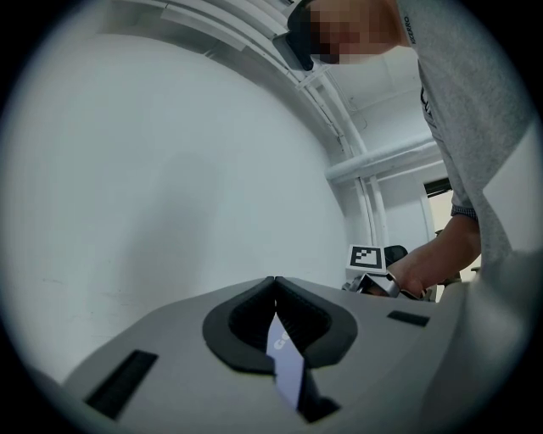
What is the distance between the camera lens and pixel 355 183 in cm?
139.1

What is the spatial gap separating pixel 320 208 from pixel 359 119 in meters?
1.742

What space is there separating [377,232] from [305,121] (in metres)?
1.612

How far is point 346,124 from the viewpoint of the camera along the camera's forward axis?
4.335 feet

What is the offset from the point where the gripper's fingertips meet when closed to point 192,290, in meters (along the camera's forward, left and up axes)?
(0.214, 0.256, -0.185)

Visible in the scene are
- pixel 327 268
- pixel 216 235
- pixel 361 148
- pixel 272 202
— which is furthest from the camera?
pixel 361 148

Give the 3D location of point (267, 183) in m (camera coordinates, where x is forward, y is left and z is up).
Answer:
(0.708, 0.027, 0.169)

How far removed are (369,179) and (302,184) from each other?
1036mm

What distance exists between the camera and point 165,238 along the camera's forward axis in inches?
12.37

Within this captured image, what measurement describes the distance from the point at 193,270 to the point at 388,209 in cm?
187.3

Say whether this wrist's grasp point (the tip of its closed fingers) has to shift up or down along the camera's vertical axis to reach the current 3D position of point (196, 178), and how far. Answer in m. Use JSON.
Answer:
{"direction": "up", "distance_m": 0.185}

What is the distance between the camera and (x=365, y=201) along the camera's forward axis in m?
1.303

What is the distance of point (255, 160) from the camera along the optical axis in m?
0.680

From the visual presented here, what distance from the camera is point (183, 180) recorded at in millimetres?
395

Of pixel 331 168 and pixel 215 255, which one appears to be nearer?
pixel 215 255

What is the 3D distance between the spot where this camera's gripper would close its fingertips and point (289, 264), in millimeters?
621

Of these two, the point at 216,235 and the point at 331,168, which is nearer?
the point at 216,235

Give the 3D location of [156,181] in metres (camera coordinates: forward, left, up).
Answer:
(0.326, 0.376, 0.103)

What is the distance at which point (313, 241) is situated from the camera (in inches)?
35.60

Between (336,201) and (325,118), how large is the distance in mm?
1087

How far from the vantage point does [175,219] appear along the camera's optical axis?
348mm

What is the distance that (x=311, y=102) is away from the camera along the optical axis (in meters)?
1.195

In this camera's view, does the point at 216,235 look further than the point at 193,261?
Yes

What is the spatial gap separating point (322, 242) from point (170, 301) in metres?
1.020

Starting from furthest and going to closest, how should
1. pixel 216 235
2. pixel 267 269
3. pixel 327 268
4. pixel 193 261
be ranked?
1. pixel 327 268
2. pixel 267 269
3. pixel 216 235
4. pixel 193 261

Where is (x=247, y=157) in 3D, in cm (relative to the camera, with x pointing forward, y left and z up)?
(64.5, 13.4, 30.1)

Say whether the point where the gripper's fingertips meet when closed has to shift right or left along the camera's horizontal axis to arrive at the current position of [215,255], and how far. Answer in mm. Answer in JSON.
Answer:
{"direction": "left", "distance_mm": 207}
